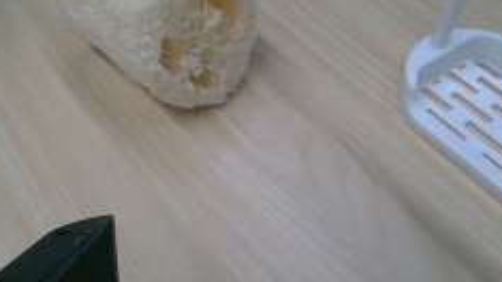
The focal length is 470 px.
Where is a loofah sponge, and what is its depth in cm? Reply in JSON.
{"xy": [157, 5], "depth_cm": 16.8}
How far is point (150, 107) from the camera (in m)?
0.214
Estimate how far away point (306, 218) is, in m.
0.181
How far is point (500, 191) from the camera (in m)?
0.184
